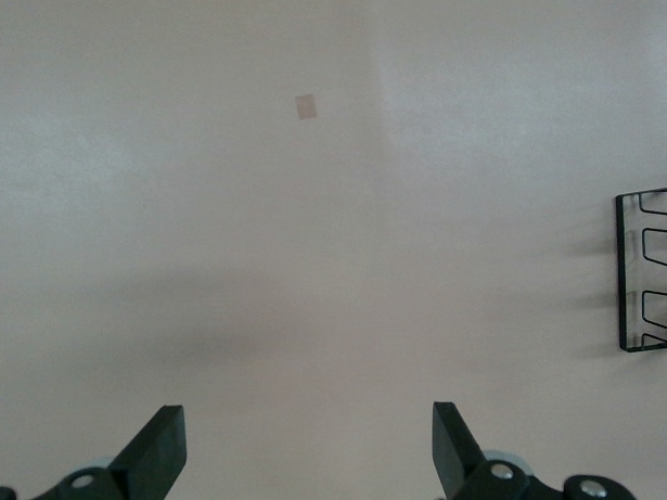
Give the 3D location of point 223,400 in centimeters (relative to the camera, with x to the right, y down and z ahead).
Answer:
(-15.8, 21.8, 60.6)

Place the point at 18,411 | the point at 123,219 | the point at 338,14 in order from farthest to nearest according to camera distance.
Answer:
1. the point at 18,411
2. the point at 123,219
3. the point at 338,14

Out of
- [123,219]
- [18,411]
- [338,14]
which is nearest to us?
[338,14]

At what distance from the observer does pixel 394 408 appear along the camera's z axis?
0.610m

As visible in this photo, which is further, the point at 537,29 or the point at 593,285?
the point at 593,285

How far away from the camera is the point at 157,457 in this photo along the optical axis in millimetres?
128

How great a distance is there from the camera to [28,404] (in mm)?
603

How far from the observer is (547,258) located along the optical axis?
1.907 feet

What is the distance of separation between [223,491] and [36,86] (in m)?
0.620

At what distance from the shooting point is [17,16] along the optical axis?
1.735 feet

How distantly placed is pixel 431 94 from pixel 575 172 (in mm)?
224

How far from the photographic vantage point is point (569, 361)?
0.603 m

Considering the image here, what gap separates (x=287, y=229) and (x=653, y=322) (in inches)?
21.23

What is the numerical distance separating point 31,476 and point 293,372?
420mm

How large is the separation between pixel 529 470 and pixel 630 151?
1.580 feet

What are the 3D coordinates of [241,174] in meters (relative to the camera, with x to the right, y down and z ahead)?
(-0.122, -0.101, 0.560)

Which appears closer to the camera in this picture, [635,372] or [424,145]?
[424,145]

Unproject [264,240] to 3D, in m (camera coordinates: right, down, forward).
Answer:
(-0.094, -0.013, 0.573)

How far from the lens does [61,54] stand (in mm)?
536

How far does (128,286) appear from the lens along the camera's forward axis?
58.0 centimetres

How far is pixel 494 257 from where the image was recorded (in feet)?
1.904

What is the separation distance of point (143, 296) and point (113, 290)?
4.3 centimetres
